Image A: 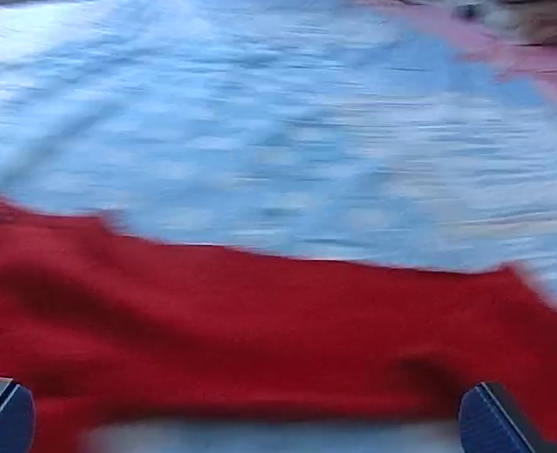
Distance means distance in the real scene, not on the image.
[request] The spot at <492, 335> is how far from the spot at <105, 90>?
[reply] Approximately 515 millimeters
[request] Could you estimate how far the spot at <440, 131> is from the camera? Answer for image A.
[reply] Approximately 561 millimeters
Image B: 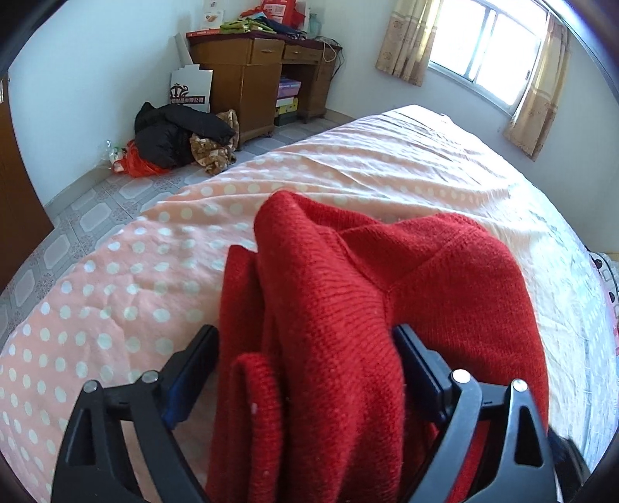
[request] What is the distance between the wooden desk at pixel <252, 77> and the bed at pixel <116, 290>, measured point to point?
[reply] Approximately 1422 millimeters
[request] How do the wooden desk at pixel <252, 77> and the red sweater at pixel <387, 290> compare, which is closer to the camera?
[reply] The red sweater
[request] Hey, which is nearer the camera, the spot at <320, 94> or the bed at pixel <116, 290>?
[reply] The bed at pixel <116, 290>
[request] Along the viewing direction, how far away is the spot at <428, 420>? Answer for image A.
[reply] Approximately 244 millimeters
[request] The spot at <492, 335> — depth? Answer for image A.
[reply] Approximately 272 millimeters
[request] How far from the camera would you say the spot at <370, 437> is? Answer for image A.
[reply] Approximately 234 millimeters
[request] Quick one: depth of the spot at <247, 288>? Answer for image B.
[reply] Approximately 103 millimeters
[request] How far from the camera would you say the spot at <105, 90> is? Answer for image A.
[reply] Approximately 602 millimeters
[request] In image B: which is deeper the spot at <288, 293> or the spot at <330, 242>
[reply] The spot at <330, 242>
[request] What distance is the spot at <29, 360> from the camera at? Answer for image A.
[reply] Approximately 241 millimeters
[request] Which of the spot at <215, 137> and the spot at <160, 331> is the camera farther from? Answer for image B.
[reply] The spot at <215, 137>
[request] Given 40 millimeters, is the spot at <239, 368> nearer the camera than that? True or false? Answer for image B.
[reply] False
